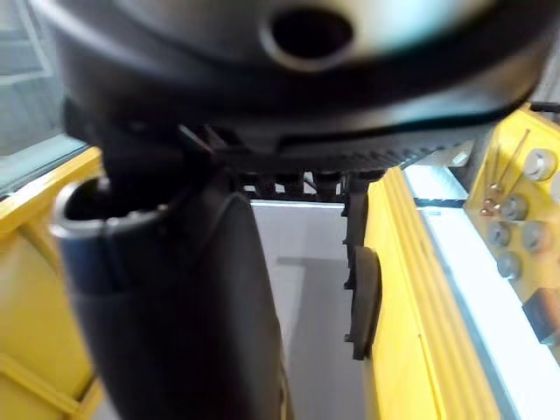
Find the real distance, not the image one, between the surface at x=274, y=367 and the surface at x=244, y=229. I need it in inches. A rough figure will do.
About 2 inches, straight-line.

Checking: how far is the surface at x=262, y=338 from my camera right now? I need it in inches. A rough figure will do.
Depth: 3 inches.

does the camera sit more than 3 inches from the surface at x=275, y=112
No

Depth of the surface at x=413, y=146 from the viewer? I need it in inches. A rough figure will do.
2 inches or so.

